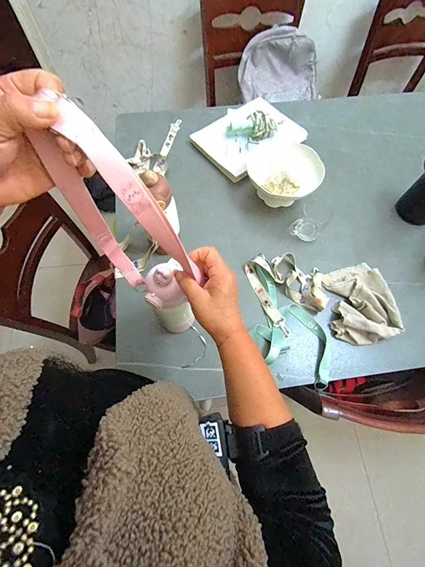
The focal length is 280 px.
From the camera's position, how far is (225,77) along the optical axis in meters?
1.213

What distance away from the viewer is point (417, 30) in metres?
1.166

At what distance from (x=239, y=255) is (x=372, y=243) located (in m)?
0.354

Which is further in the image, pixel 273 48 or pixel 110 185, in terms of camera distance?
pixel 273 48

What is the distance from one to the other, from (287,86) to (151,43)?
2.107ft

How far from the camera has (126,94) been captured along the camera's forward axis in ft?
4.606

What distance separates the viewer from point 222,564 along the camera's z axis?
0.600ft

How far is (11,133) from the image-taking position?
21.3 centimetres

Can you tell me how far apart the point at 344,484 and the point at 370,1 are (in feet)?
6.771

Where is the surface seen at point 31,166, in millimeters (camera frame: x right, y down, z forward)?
(-170, -110, 259)

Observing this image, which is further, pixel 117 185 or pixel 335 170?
pixel 335 170

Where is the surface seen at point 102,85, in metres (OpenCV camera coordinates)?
(-0.548, -0.988, 1.373)

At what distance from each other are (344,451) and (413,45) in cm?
182.9

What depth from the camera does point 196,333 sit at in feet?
2.038

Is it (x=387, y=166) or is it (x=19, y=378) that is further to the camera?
(x=387, y=166)

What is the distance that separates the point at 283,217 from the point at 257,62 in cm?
83.9

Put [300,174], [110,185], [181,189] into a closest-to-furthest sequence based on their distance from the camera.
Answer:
[110,185] → [300,174] → [181,189]

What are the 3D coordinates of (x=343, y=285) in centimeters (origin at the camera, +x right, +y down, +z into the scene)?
(30.8, 0.6, 64.5)

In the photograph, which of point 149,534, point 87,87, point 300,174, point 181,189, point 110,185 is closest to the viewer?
point 149,534

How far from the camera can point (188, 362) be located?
591 mm

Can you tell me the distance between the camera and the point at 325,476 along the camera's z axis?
130.0 cm

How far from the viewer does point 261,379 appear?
333mm

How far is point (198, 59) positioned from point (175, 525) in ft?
5.318
